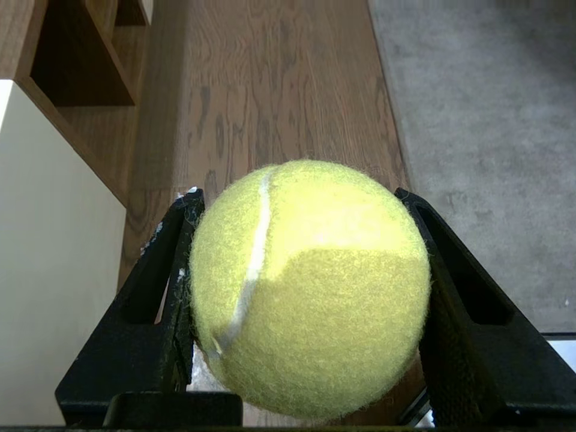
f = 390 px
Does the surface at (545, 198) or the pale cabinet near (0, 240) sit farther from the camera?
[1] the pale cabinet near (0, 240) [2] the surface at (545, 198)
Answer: 2
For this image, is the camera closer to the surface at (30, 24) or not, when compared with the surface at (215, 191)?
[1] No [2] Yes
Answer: 2
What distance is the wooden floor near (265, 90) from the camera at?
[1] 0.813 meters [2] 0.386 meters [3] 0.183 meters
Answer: 1
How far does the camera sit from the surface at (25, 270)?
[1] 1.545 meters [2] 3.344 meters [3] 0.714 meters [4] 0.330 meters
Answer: 4
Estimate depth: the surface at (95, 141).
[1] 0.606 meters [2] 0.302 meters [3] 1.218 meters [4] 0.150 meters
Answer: 1
